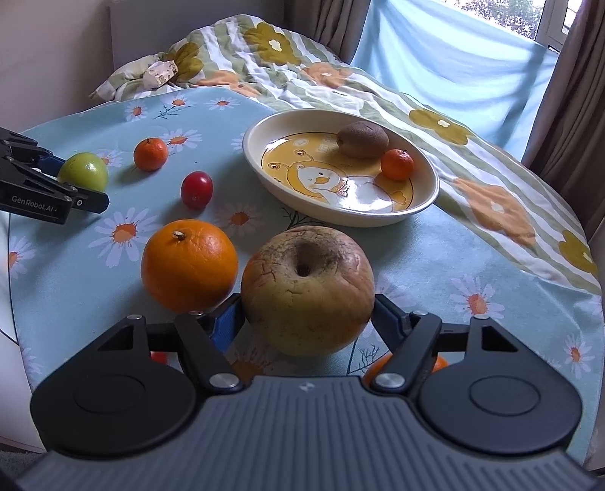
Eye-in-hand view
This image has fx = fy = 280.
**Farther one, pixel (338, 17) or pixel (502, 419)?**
pixel (338, 17)

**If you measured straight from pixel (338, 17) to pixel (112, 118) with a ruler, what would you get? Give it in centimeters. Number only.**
152

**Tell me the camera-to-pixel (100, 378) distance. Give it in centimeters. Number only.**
5

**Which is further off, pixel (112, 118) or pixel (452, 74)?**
pixel (452, 74)

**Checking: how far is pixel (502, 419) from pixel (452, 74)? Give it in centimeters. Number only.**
161

